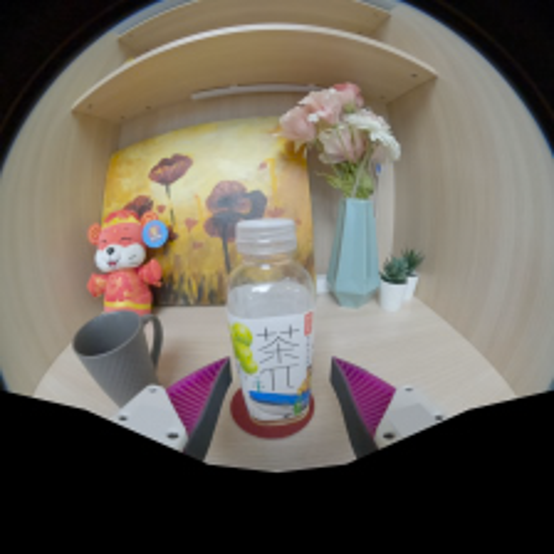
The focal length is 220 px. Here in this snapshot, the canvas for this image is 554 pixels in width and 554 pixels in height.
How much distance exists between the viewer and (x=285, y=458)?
0.451 ft

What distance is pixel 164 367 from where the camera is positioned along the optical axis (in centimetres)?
25.2

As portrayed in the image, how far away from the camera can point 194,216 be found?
39.4cm

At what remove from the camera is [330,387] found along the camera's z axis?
0.22m

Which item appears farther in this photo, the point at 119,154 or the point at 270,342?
the point at 119,154

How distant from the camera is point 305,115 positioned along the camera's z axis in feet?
0.88

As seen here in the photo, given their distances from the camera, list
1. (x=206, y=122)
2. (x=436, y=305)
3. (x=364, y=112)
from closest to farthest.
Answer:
(x=364, y=112), (x=436, y=305), (x=206, y=122)

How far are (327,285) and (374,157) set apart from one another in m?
0.28

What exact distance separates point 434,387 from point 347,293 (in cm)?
23.4

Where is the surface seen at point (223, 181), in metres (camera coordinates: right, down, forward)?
(-0.105, -0.185, 0.387)

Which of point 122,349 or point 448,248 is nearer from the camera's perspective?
point 122,349

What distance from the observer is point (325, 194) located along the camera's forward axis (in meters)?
0.47

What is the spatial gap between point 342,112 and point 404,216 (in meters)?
0.30

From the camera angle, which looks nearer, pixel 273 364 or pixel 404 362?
pixel 273 364

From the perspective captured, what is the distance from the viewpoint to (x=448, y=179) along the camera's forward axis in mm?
264

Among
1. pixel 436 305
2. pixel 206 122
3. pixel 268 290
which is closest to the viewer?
pixel 268 290

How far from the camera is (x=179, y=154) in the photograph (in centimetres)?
37.7

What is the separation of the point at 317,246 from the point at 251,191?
206 millimetres

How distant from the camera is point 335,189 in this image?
0.46m

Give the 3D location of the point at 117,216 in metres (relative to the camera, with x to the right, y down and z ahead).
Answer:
(-0.303, -0.113, 0.313)

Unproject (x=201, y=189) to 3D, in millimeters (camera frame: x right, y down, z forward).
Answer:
(-151, -173, 388)

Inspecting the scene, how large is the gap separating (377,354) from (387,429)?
0.23 metres

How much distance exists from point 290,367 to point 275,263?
0.246 ft
